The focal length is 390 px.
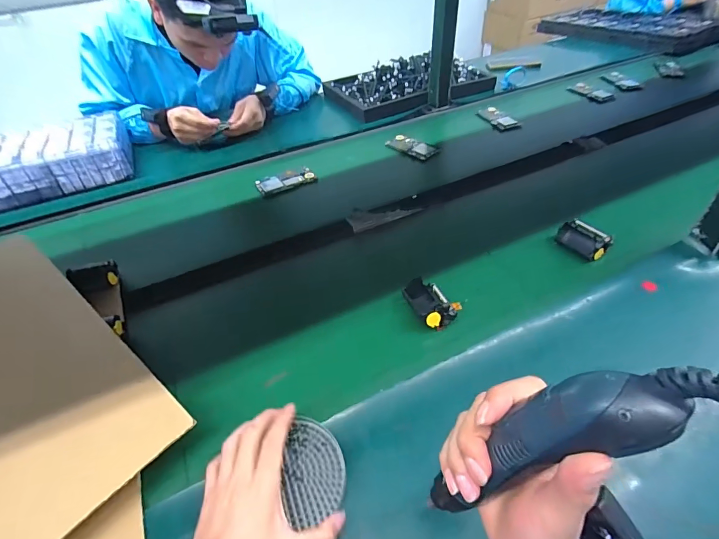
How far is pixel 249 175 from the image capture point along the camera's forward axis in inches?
33.69

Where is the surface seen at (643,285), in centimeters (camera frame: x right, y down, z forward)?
(40.6, 2.2, 55.4)

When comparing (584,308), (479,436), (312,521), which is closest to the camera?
(479,436)

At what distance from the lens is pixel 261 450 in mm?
364

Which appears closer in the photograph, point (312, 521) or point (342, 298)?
point (312, 521)

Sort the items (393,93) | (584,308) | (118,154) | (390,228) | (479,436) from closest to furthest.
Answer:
1. (479,436)
2. (584,308)
3. (390,228)
4. (118,154)
5. (393,93)

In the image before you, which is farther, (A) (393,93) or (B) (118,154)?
(A) (393,93)

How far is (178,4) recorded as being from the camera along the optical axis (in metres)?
0.746

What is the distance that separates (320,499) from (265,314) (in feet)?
1.168

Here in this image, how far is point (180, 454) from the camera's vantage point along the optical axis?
1.426ft

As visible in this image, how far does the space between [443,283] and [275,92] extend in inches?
28.33

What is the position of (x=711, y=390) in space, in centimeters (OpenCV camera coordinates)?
(14.6, 5.0, 16.1)

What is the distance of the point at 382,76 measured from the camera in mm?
1058

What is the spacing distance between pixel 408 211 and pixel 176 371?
485 millimetres

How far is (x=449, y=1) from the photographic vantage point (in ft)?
2.873

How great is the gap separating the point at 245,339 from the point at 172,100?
2.456 ft

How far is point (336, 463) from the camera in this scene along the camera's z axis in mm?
396

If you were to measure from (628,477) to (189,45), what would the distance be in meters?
1.068

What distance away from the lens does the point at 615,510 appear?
0.287 m

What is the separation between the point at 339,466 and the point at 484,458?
0.198m

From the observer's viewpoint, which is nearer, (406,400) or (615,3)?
(406,400)

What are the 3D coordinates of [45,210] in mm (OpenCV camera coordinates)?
(-667, -126, 824)

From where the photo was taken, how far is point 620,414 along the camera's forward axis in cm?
18.1
